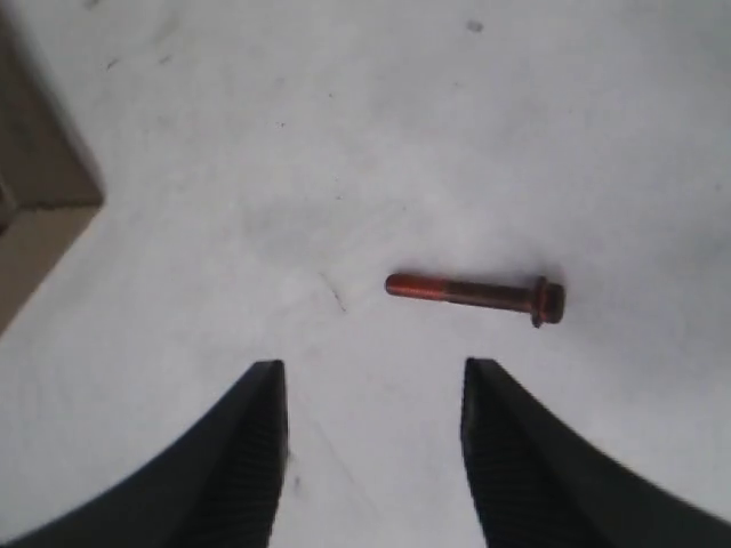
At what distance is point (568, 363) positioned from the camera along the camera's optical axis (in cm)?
22.2

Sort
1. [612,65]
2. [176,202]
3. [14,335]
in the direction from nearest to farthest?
[612,65] < [176,202] < [14,335]

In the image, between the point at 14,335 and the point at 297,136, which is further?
the point at 14,335

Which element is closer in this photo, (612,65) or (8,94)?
(612,65)

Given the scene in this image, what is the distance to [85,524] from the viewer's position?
2.53 inches

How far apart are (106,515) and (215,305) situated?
22.6cm

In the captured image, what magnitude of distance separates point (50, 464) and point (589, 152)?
0.358 m

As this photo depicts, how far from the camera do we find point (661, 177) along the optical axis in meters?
0.201

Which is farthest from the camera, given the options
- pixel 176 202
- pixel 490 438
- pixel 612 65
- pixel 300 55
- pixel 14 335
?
pixel 14 335

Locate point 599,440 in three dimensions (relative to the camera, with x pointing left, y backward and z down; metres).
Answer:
(-0.091, -0.221, 0.074)

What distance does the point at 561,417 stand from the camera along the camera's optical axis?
8.90 inches

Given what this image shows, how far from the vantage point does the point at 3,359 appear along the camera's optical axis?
35.8 cm

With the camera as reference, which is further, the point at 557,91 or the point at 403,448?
the point at 403,448

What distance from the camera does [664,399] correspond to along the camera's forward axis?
0.210 meters

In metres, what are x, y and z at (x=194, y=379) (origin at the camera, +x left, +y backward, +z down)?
(0.091, -0.300, 0.069)

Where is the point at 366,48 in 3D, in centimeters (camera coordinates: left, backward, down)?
(0.0, -23.8, -8.5)

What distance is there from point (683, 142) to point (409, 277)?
0.367 feet

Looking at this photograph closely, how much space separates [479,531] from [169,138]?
235 mm

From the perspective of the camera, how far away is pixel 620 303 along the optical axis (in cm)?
21.1

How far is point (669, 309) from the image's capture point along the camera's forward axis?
0.205 m

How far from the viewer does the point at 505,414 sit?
9.1 centimetres

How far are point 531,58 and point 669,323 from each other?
0.110m

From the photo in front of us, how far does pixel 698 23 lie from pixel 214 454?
0.663ft
